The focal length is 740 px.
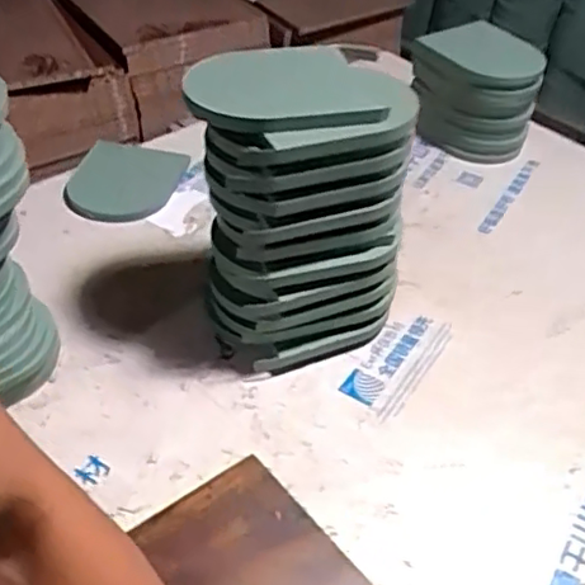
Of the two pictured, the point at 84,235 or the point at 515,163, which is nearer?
the point at 84,235

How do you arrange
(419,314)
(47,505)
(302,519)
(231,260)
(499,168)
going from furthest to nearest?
1. (499,168)
2. (419,314)
3. (231,260)
4. (302,519)
5. (47,505)

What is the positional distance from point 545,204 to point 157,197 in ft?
1.786

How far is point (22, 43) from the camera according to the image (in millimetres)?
1393

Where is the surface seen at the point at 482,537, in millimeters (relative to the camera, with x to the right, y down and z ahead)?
(176, 227, 683)

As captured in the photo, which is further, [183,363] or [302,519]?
[183,363]

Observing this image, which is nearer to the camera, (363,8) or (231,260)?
(231,260)

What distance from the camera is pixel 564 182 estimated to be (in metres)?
1.084

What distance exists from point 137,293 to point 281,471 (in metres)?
0.292

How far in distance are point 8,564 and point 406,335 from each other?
57.1 centimetres

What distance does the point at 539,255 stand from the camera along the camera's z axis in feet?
3.155

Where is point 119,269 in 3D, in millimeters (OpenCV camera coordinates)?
(-219, -29, 928)

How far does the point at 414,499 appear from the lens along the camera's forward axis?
70.7 cm

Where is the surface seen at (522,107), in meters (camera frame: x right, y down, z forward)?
(0.323, -0.260, 1.044)

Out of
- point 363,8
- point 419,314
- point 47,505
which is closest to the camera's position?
point 47,505

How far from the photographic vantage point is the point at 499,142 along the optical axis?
3.525ft

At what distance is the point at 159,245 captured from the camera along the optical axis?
0.947 meters

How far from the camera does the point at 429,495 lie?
710 millimetres

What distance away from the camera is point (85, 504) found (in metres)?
0.394

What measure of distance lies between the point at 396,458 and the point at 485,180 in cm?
50.0

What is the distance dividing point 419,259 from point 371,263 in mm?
201

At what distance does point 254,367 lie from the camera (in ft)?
2.629

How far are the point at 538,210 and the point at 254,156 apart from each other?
54.4cm
